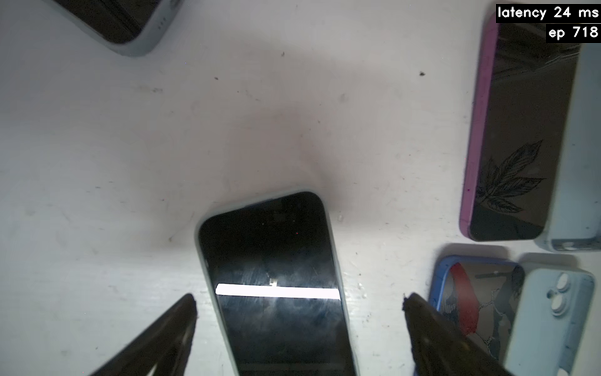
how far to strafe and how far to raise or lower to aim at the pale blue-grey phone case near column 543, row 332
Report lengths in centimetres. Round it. 21 centimetres right and 10 centimetres down to line up with the pale blue-grey phone case near column 543, row 332.
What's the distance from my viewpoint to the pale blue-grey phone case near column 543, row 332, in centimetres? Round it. Somewhere near 18 centimetres.
